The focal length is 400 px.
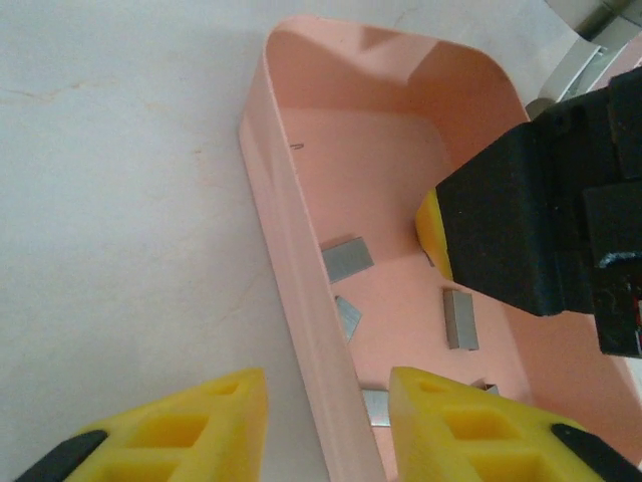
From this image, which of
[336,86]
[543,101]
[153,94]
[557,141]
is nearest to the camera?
[557,141]

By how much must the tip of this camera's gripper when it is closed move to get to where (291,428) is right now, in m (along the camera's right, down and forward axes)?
(-0.012, 0.027, 0.036)

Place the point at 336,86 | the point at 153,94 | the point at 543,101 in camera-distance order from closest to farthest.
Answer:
the point at 153,94
the point at 336,86
the point at 543,101

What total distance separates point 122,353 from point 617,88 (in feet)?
0.457

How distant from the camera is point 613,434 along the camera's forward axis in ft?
0.527

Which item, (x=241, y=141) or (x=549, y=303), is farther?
(x=241, y=141)

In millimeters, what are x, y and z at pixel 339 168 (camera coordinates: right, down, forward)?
(8, -31, 170)

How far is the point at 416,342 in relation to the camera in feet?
0.535

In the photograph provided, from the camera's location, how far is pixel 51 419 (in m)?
0.100

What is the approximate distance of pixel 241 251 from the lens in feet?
0.456

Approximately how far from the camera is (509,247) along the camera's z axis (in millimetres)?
120

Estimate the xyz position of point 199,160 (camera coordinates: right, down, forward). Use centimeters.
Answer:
(-4.4, -2.9, 14.1)

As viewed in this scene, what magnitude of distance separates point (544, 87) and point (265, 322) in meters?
0.234

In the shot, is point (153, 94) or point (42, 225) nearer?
point (42, 225)

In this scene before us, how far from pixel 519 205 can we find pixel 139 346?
11.8cm

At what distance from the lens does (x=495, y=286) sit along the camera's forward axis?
0.129 metres

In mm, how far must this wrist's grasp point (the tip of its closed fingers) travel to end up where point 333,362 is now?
14

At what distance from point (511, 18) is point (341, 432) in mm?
333

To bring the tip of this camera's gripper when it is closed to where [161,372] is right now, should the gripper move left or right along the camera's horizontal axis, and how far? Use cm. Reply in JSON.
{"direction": "left", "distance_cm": 4.9}

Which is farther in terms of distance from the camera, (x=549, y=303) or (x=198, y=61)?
(x=198, y=61)

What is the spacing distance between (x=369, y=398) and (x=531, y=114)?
21.1cm

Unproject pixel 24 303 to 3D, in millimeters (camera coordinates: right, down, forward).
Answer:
(-79, 17, 104)

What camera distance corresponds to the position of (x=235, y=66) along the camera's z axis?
0.161 m

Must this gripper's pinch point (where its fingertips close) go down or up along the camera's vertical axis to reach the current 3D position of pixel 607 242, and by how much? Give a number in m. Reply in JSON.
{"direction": "up", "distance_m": 0.034}

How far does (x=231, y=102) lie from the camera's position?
15.5 centimetres

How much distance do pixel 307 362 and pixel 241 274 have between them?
3.7 centimetres

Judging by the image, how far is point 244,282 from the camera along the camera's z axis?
136mm
